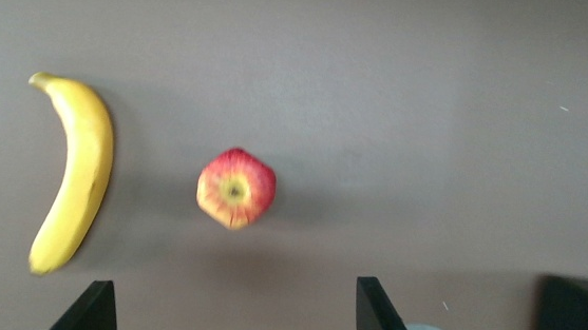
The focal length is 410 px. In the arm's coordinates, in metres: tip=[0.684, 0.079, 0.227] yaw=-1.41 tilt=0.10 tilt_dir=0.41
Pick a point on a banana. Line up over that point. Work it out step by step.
Banana: at (78, 107)
Where the gripper would land: (257, 208)
Offset right in the image ≈ -0.166 m
Offset up in the image ≈ 0.091 m
Image right, in the arm's axes = (cos(yaw), sin(yaw)) = (cos(-1.41), sin(-1.41)) = (0.160, -0.987)
Image up, in the arm's axes = (-sin(yaw), cos(yaw)) = (0.987, 0.160)
Move = offset right × image right + offset up × image up = -0.166 × (0.160, -0.987) + 0.091 × (0.987, 0.160) = (0.063, 0.178) m
Goal = tip + move = (0.684, 0.079) + (0.063, 0.178) = (0.747, 0.257) m
Length of the move = √(0.063² + 0.178²) = 0.189 m
Lined up before moving (within 0.02 m)? 0.189 ≥ 0.02, so no
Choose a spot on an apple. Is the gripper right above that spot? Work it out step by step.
Apple: at (235, 183)
Where the gripper would land: (257, 208)
Offset right in the image ≈ -0.018 m
Offset up in the image ≈ 0.021 m
Image right, in the arm's axes = (cos(yaw), sin(yaw)) = (cos(-1.41), sin(-1.41)) = (0.160, -0.987)
Image up, in the arm's axes = (-sin(yaw), cos(yaw)) = (0.987, 0.160)
Move = offset right × image right + offset up × image up = -0.018 × (0.160, -0.987) + 0.021 × (0.987, 0.160) = (0.018, 0.021) m
Goal = tip + move = (0.684, 0.079) + (0.018, 0.021) = (0.702, 0.100) m
Length of the move = √(0.018² + 0.021²) = 0.028 m
Lined up (within 0.02 m)? 0.028 ≥ 0.02, so no
